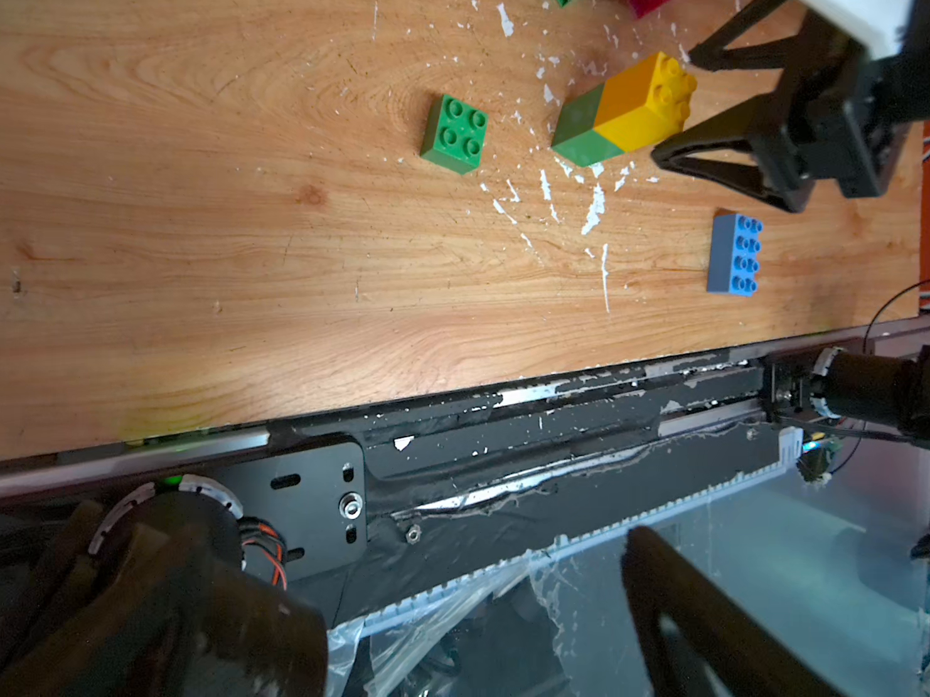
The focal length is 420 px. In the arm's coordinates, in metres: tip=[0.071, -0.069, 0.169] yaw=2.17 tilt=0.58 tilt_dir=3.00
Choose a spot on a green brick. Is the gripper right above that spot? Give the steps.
Green brick: pixel (454, 136)
Where the gripper would land: (303, 391)
Error right in the image ≈ 0.085 m
Error up in the image ≈ 0.136 m
Image right, in the arm's axes = (cos(yaw), sin(yaw)) = (cos(2.17), sin(2.17)) = (-0.564, 0.826)
Image up, in the arm's axes = (-sin(yaw), cos(yaw)) = (-0.826, -0.564)
Move = error right × image right + error up × image up = 0.085 × (-0.564, 0.826) + 0.136 × (-0.826, -0.564) = (-0.160, -0.006) m
Target = tip + move = (0.071, -0.069) + (-0.160, -0.006) = (-0.089, -0.075) m
Length of the move = √((-0.160)² + (-0.006)²) = 0.160 m
Lined up (within 0.02 m)? 0.160 ≥ 0.02, so no
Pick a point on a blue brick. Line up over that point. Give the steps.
Blue brick: pixel (735, 266)
Where the gripper would land: (303, 391)
Error right in the image ≈ 0.350 m
Error up in the image ≈ 0.067 m
Image right, in the arm's axes = (cos(yaw), sin(yaw)) = (cos(2.17), sin(2.17)) = (-0.564, 0.826)
Image up, in the arm's axes = (-sin(yaw), cos(yaw)) = (-0.826, -0.564)
Move = error right × image right + error up × image up = 0.350 × (-0.564, 0.826) + 0.067 × (-0.826, -0.564) = (-0.253, 0.251) m
Target = tip + move = (0.071, -0.069) + (-0.253, 0.251) = (-0.182, 0.182) m
Length of the move = √((-0.253)² + 0.251²) = 0.356 m
Lined up to begin with (within 0.02 m)? 0.356 ≥ 0.02, so no
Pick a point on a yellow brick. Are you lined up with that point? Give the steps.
Yellow brick: pixel (642, 115)
Where the gripper would land: (303, 391)
Error right in the image ≈ 0.183 m
Error up in the image ≈ 0.145 m
Image right, in the arm's axes = (cos(yaw), sin(yaw)) = (cos(2.17), sin(2.17)) = (-0.564, 0.826)
Image up, in the arm's axes = (-sin(yaw), cos(yaw)) = (-0.826, -0.564)
Move = error right × image right + error up × image up = 0.183 × (-0.564, 0.826) + 0.145 × (-0.826, -0.564) = (-0.223, 0.069) m
Target = tip + move = (0.071, -0.069) + (-0.223, 0.069) = (-0.152, 0.000) m
Length of the move = √((-0.223)² + 0.069²) = 0.233 m
Lined up (within 0.02 m)? 0.233 ≥ 0.02, so no
